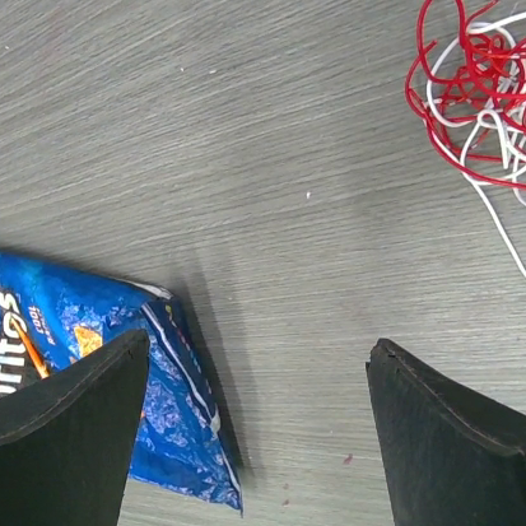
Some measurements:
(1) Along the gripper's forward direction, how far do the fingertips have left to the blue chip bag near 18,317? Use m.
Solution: About 0.160 meters.
